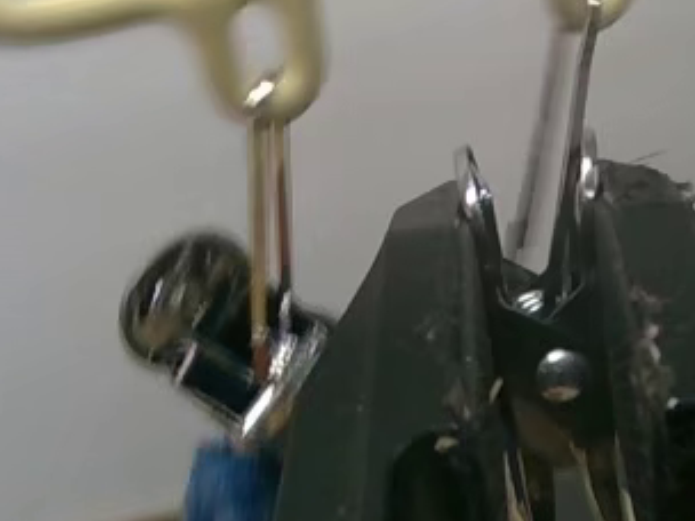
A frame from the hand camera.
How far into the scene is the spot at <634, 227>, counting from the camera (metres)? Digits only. 0.081
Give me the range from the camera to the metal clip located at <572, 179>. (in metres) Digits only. 0.097
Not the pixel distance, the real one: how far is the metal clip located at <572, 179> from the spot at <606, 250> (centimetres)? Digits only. 2.0
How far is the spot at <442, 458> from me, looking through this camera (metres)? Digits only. 0.068
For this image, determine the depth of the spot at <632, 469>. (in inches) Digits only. 2.7
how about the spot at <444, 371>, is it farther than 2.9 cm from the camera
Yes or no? yes
